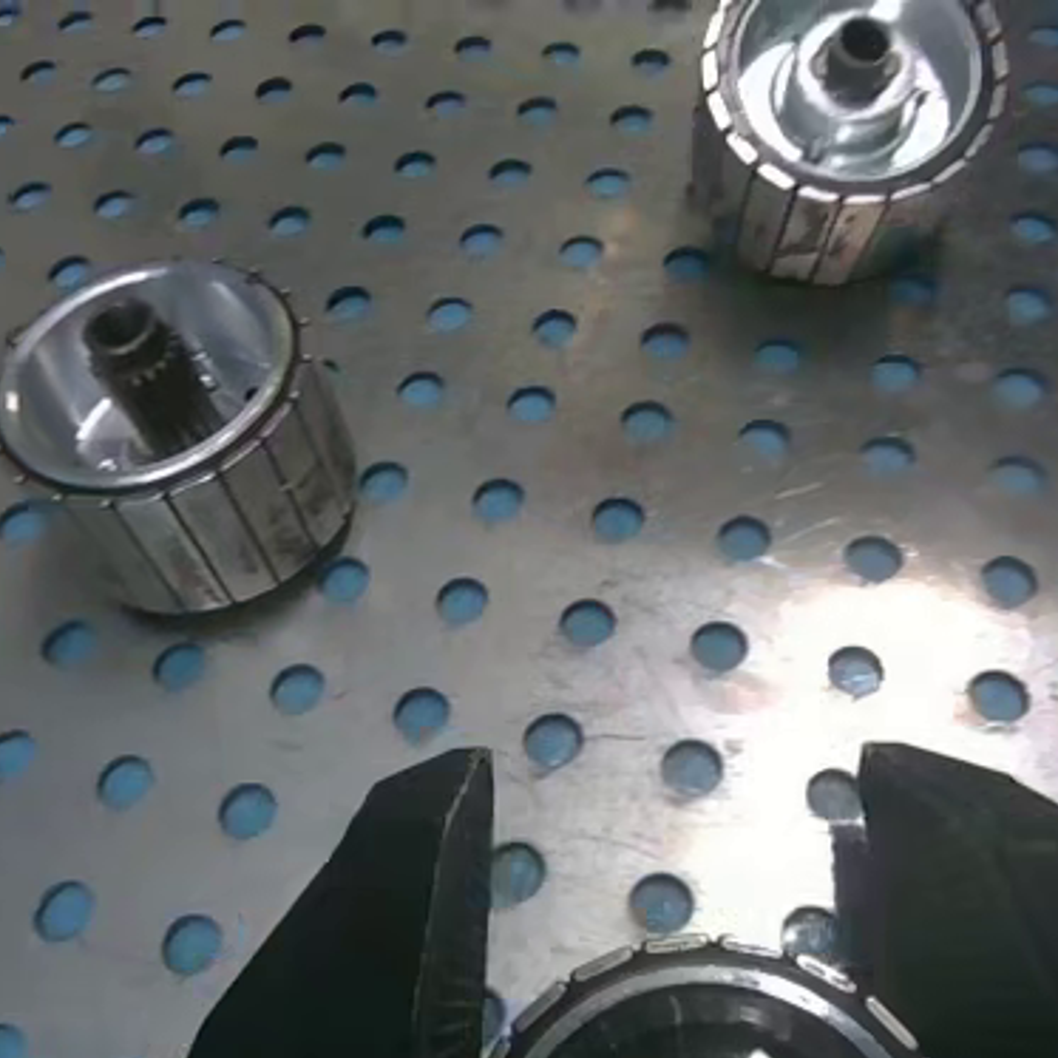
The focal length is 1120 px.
- Quick check: width of the metal roller at (x=163, y=404), in cm? Digits only.
= 3.0
